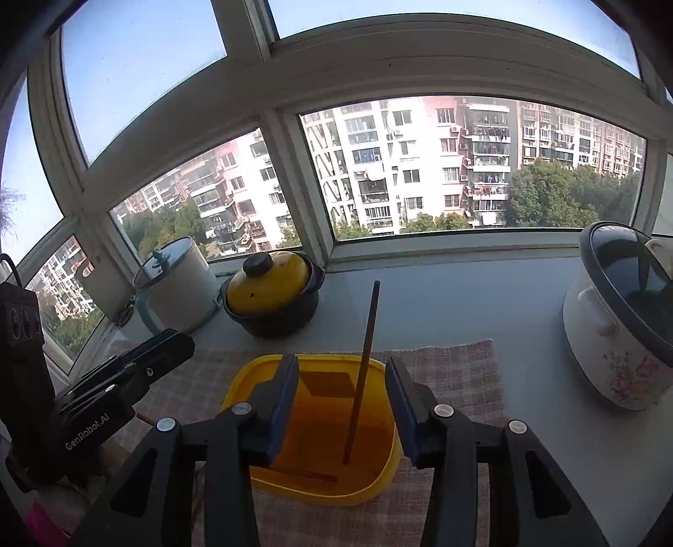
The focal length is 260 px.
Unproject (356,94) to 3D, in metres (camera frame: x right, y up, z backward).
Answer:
(0.028, 0.307, -0.313)

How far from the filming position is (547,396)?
0.774ft

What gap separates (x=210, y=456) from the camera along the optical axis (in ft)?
0.18

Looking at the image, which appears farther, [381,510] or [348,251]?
[348,251]

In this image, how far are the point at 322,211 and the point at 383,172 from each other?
0.14 meters

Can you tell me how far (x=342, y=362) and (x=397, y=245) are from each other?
0.36 metres

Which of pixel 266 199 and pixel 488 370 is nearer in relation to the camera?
pixel 488 370

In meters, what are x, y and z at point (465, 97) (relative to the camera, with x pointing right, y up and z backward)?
(0.214, 0.331, -0.305)

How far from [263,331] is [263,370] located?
188 mm

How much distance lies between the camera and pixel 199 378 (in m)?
0.40

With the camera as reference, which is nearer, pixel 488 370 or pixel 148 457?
pixel 148 457

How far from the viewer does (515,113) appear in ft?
0.97

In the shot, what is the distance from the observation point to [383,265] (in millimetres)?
512

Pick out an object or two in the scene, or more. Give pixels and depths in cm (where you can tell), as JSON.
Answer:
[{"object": "glass lid", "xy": [629, 280]}, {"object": "yellow plastic container", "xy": [257, 375], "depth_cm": 22.3}, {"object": "yellow-lidded black pot", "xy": [274, 295], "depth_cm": 37.9}, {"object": "checked cloth", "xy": [446, 370], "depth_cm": 31.3}, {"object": "white kettle", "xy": [177, 286], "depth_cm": 43.7}]

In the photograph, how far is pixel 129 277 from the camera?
26.71 inches

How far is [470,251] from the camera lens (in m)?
0.47

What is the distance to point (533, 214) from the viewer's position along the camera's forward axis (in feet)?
1.40

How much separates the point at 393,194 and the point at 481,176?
18.1cm
